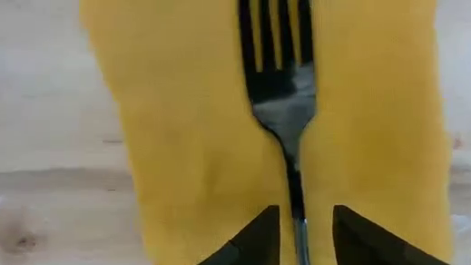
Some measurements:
[INFO] the folded mustard-yellow cloth napkin at (187, 136) left/right of gripper: Left
[INFO] the dark metal fork at (281, 83) relative offset (hand frame): Left 5 mm, up 46 mm, forward 31 mm
[INFO] lens-to-folded mustard-yellow cloth napkin at (187, 136) distance: 127 mm
